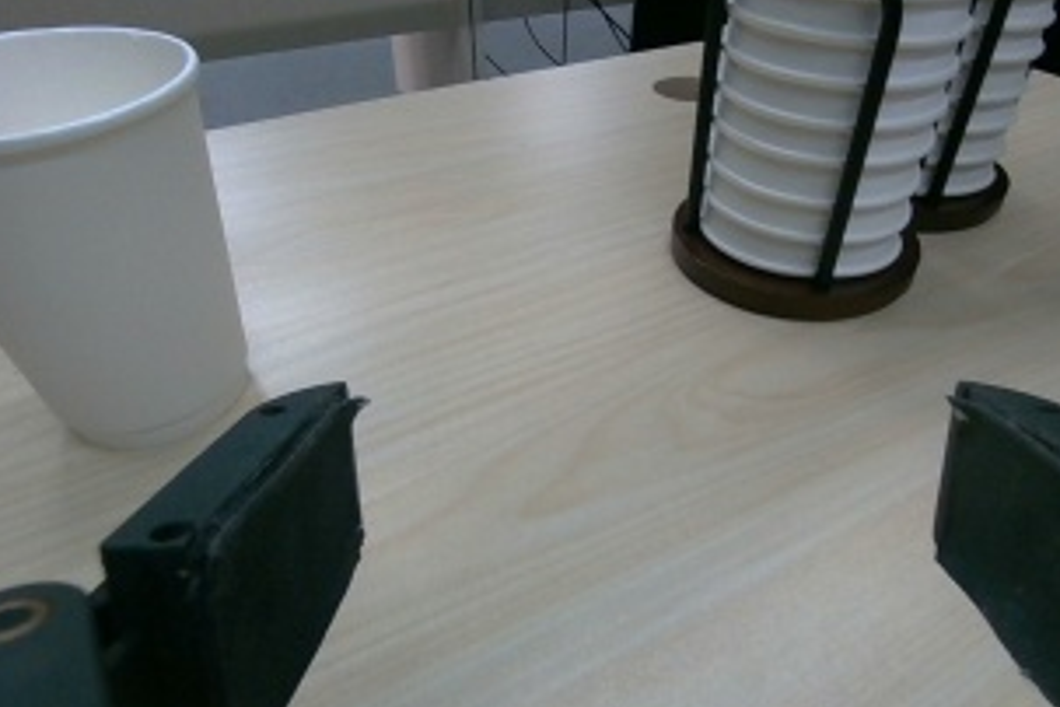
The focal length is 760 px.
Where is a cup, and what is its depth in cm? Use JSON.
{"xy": [29, 145], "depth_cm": 17.1}
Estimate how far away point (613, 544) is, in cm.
21.7
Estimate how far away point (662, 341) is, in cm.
29.1
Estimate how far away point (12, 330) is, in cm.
20.9
